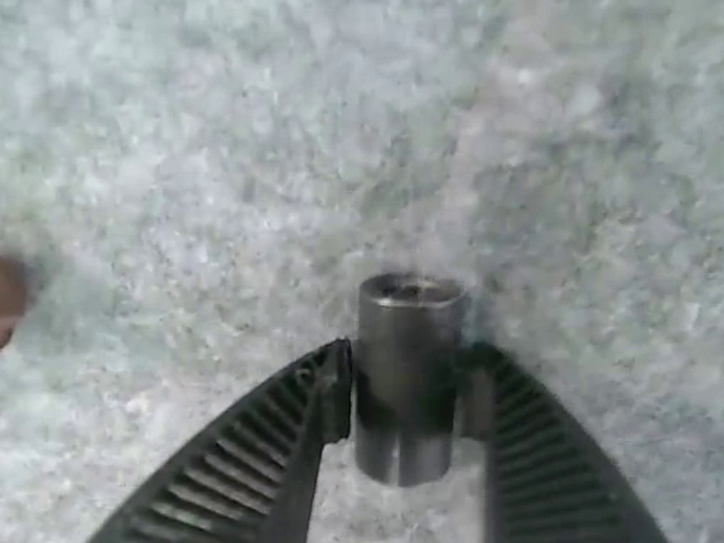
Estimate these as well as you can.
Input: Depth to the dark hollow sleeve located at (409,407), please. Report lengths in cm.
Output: About 11 cm
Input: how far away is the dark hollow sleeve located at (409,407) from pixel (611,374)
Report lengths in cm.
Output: About 4 cm
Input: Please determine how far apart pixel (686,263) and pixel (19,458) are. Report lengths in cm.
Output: About 14 cm
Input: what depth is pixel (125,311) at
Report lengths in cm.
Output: About 13 cm
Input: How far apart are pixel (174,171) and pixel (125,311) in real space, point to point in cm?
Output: About 3 cm
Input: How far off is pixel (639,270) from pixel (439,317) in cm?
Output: About 4 cm
